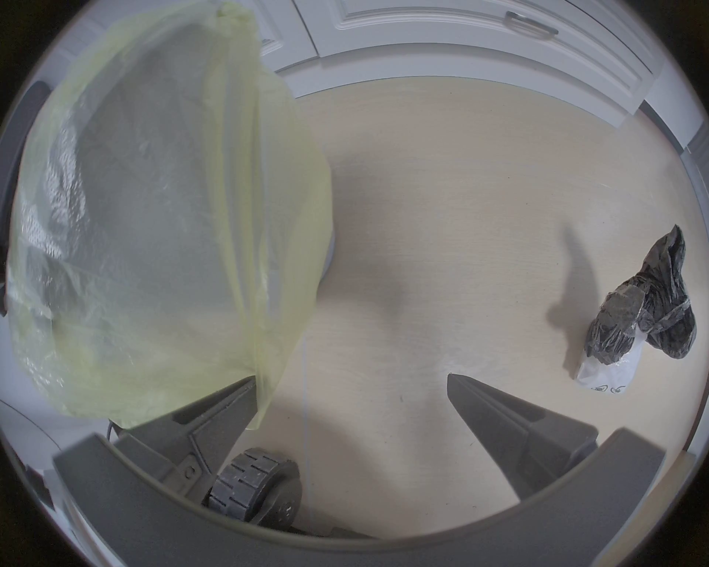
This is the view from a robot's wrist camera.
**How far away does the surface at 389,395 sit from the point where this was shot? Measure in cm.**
20.1cm

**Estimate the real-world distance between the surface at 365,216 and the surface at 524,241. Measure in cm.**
20.7cm

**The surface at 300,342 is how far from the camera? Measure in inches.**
9.3in

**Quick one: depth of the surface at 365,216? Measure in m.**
0.240m

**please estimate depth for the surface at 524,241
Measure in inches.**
7.3in

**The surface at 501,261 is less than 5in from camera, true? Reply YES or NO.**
NO

